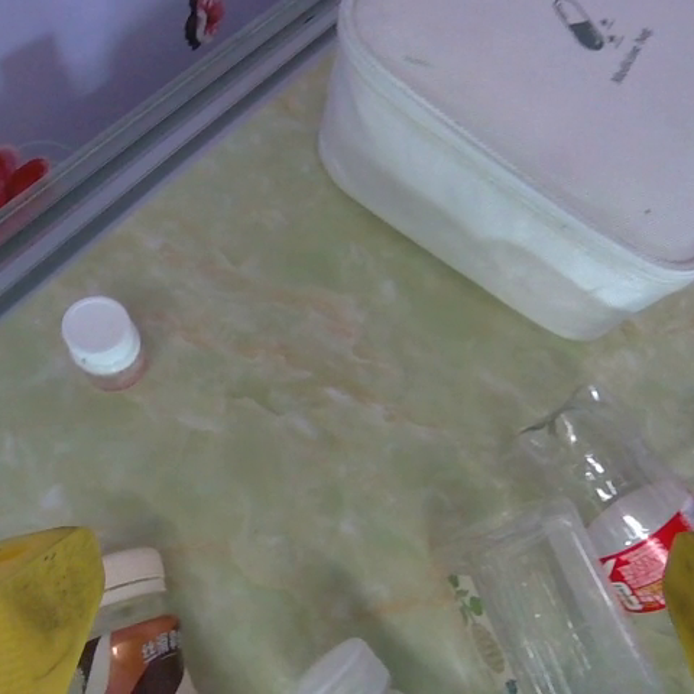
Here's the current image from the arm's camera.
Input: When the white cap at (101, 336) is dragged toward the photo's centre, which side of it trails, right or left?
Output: left
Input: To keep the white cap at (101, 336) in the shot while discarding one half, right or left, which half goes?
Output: right
